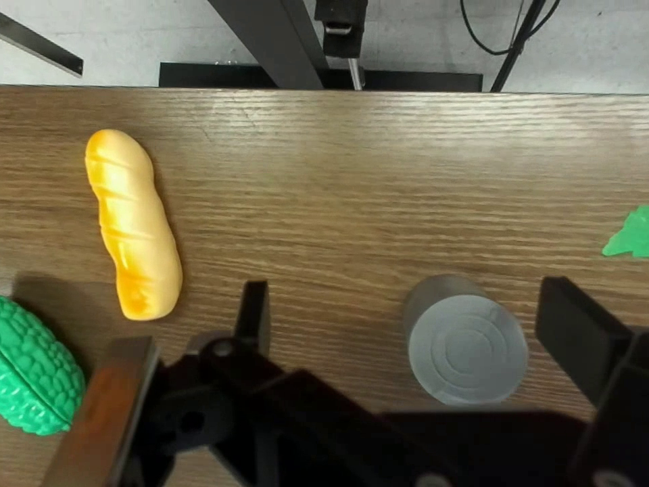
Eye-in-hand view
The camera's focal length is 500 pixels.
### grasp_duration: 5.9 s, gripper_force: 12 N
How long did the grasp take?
5.9 s

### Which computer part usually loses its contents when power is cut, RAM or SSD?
RAM

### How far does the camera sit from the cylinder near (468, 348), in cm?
19.8 centimetres

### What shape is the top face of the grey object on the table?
Its top face is round.

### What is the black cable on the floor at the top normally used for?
A cable like that normally carries power or data between devices.

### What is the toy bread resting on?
The wooden table

